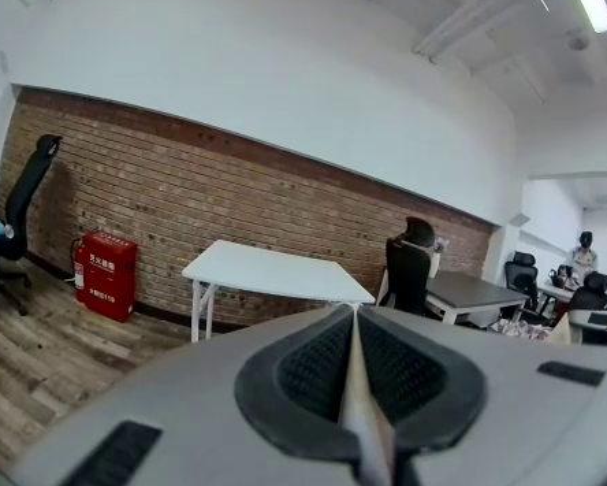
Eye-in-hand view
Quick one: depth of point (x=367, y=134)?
~1.37 meters
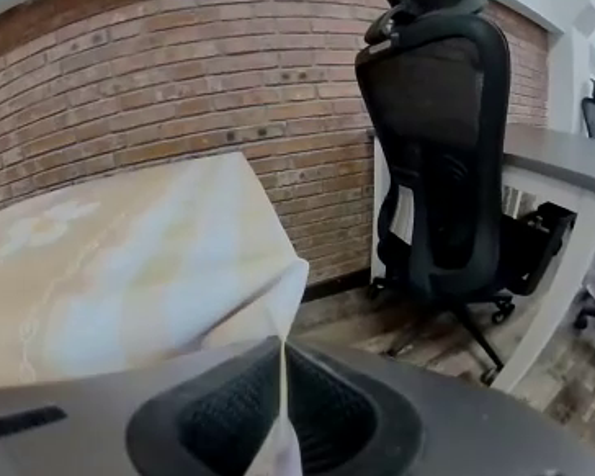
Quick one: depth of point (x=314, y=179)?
~0.95 meters
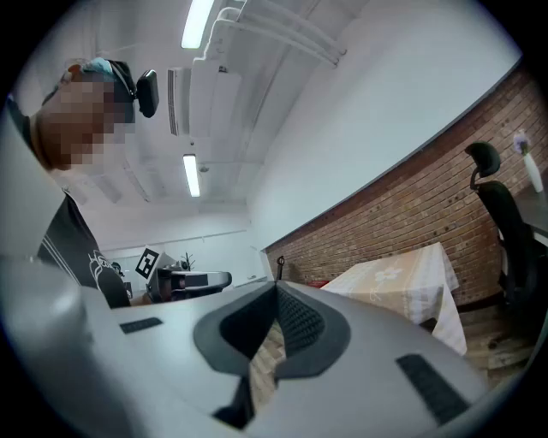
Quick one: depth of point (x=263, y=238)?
~3.26 meters
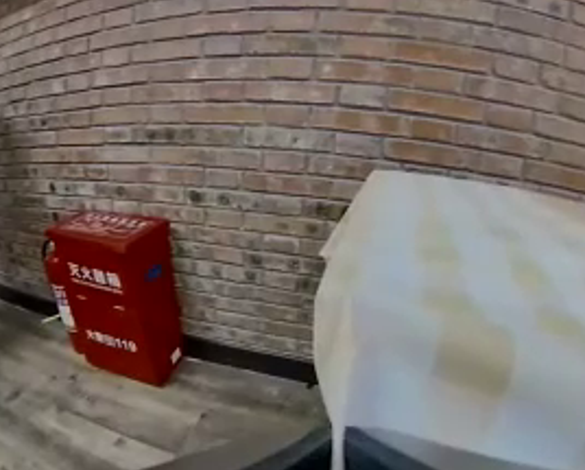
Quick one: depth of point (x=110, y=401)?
~0.98 meters
